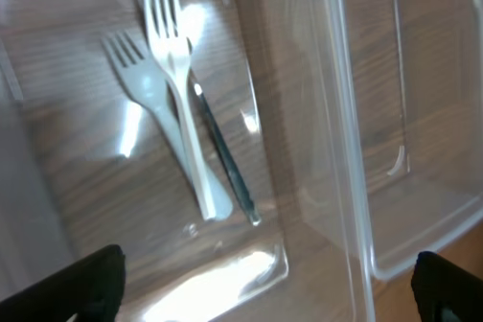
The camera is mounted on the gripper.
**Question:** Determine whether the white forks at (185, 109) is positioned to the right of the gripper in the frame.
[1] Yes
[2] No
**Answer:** 2

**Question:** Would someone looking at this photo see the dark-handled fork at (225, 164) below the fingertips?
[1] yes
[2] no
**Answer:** 2

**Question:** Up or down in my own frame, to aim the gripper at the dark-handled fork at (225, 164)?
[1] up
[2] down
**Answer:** 2

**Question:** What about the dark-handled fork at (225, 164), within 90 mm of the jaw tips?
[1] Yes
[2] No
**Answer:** 2

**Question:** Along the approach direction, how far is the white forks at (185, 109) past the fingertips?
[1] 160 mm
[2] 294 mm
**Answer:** 1

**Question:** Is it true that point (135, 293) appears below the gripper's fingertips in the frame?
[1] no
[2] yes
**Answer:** 2

